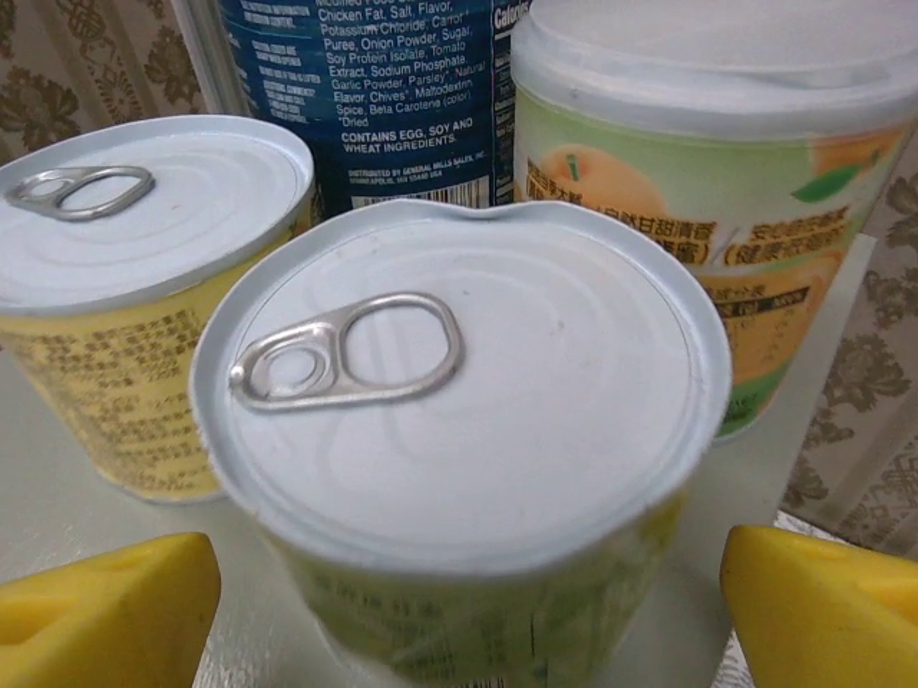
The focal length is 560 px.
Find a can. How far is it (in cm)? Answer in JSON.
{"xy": [132, 222], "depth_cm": 10.9}
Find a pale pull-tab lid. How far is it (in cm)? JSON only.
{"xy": [317, 340], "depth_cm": 8.1}
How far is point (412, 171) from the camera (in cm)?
14.0
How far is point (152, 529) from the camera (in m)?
0.128
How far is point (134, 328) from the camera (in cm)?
9.6
